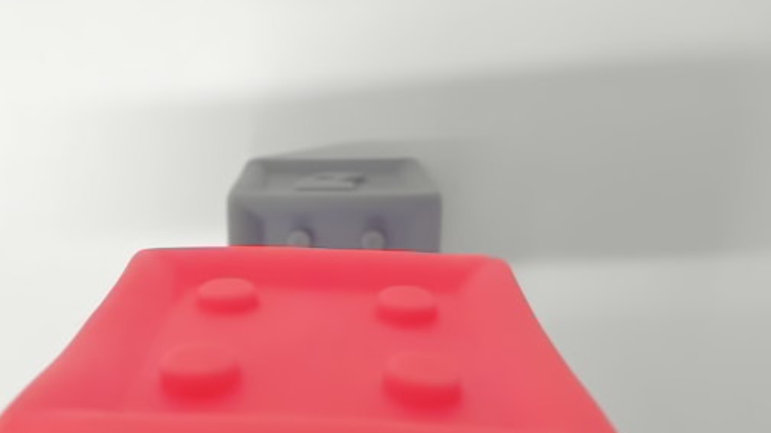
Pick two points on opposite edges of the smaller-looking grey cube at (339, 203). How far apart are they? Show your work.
Real size ≈ 5.4 cm
Endpoints: (227, 202), (441, 205)
Apparent size = √((441 - 227)² + (205 - 202)²) = 214 px
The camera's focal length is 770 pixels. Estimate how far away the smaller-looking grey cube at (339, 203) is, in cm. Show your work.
Depth = focal length × real size / apparent size = 770 × 5.4 / 214 = 19.4 cm
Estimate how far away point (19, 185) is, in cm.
24.9
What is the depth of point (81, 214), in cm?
25.1
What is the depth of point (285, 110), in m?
0.24
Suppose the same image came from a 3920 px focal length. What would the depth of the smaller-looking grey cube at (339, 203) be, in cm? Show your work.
Depth = focal length × real size / apparent size = 3920 × 5.4 / 214 = 98.9 cm
